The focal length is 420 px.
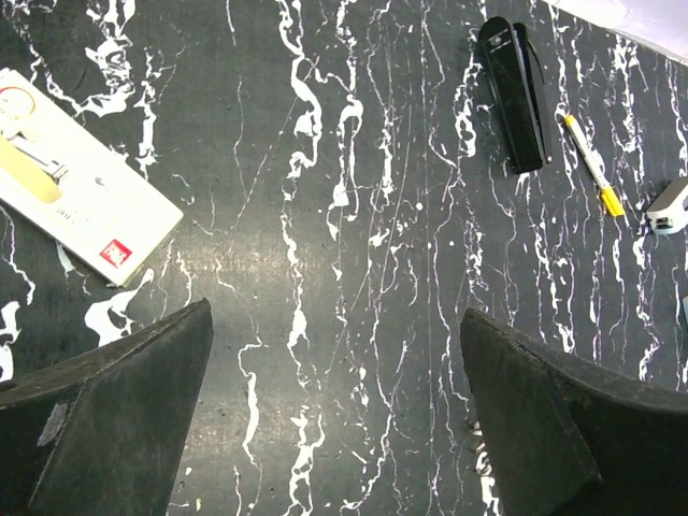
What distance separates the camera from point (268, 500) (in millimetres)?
298

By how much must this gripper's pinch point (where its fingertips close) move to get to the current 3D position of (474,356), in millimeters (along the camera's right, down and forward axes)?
(45, 11, -19)

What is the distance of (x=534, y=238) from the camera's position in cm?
44.7

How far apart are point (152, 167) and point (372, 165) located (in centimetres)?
17.3

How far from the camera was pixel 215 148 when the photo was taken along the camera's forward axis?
296mm

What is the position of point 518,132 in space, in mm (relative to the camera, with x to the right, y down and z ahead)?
(184, -129, 423)

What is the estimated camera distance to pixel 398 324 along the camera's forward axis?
1.177ft

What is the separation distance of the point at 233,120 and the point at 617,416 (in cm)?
29.5

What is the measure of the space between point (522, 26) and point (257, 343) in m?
0.399

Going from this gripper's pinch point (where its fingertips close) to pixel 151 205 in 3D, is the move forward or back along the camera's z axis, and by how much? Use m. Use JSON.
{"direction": "forward", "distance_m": 0.092}

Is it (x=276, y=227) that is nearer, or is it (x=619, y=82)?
(x=276, y=227)

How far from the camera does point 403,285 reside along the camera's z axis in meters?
0.364

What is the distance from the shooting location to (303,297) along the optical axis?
0.320 metres

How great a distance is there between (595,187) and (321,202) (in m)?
0.370

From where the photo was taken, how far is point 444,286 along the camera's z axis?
38.5cm

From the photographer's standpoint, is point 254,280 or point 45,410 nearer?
point 45,410

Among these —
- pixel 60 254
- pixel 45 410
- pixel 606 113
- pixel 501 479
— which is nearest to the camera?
pixel 45 410

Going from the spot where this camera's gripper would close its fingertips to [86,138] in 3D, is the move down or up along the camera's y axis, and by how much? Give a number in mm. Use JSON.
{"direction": "up", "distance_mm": 86}

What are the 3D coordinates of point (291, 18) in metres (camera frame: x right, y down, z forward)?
(-0.035, -0.191, 0.330)

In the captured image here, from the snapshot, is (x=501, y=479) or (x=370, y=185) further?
(x=370, y=185)

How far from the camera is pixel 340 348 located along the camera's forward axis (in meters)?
0.332

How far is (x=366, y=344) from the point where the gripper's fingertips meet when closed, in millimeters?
202

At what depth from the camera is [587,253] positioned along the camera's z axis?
1.607ft

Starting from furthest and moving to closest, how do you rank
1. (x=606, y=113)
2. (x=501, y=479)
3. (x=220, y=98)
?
(x=606, y=113) > (x=220, y=98) > (x=501, y=479)

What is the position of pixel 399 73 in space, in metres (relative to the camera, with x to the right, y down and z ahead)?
(0.057, -0.168, 0.376)

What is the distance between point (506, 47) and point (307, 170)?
243 millimetres

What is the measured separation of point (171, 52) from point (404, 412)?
0.329 meters
